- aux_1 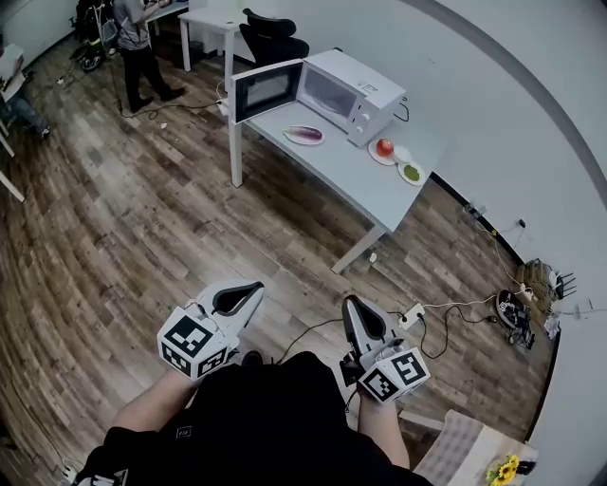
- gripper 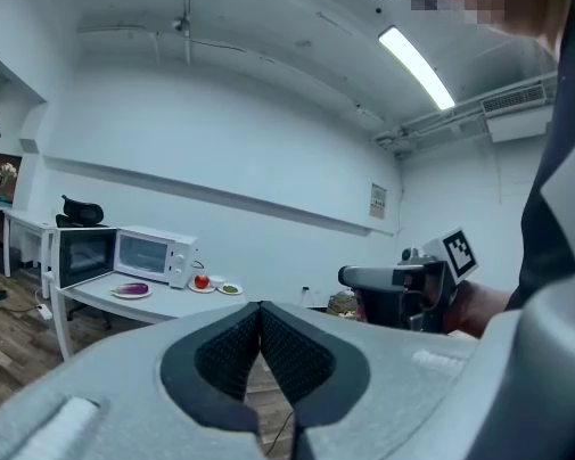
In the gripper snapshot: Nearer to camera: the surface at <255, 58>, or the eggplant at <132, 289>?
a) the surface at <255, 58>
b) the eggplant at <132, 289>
b)
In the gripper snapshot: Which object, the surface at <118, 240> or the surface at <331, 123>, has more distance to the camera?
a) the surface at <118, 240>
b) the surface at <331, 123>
b)
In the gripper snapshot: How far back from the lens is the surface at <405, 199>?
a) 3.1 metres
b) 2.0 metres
a)
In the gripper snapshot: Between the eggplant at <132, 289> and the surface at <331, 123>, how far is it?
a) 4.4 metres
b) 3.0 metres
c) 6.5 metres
b)
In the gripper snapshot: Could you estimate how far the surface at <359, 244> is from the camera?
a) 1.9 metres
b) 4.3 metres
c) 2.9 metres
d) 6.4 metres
c)
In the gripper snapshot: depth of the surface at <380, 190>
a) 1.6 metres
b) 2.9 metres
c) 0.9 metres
b)
